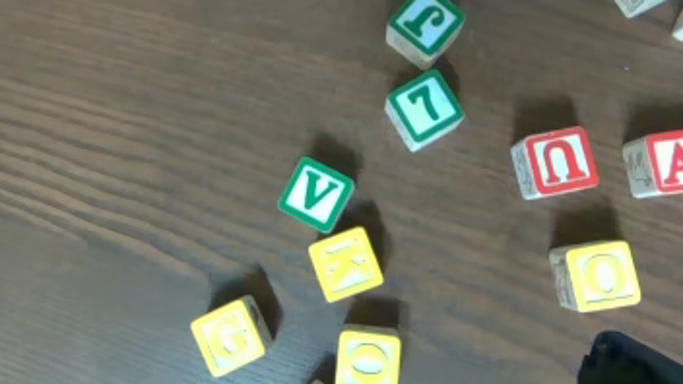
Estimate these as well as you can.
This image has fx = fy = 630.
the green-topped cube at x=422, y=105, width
around 3.2 cm

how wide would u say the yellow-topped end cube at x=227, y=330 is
around 3.4 cm

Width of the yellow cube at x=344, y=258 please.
around 3.1 cm

